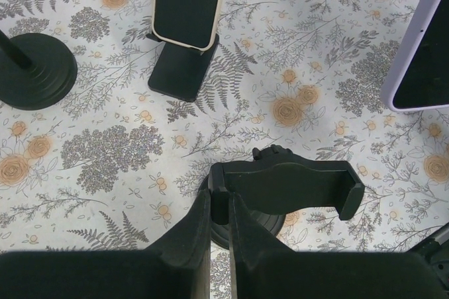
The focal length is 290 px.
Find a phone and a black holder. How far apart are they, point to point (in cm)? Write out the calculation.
Phone: at (185, 20), depth: about 32.1 cm
Black holder: at (31, 64), depth: about 37.2 cm
Offset in the image plane: about 21.3 cm
Depth offset = 37.2 - 32.1 = 5.1 cm
Distance = sqrt(offset in the image plane^2 + depth offset^2) = sqrt(21.3^2 + 5.1^2) = 21.9 cm
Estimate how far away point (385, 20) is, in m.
0.45
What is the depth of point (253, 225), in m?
0.10
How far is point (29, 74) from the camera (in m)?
0.37
